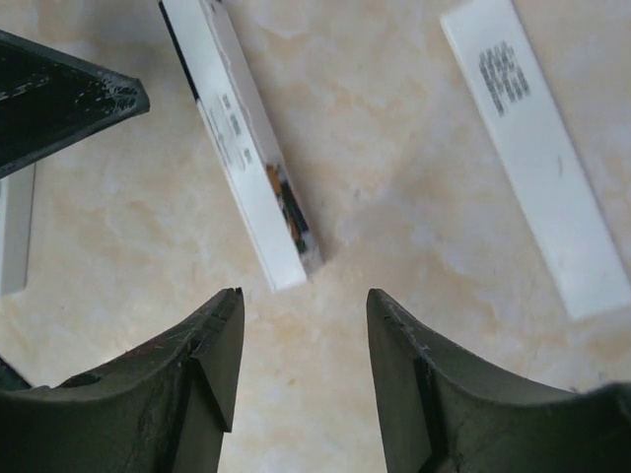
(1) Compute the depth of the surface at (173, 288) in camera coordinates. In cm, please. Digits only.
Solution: 26.4
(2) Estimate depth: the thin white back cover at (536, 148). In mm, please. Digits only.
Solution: 190
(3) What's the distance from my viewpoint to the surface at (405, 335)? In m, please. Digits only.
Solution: 0.099
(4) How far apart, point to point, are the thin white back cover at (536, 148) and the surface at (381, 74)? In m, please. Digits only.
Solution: 0.079
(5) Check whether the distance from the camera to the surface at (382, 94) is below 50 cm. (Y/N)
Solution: Y
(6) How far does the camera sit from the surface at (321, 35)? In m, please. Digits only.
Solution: 0.210
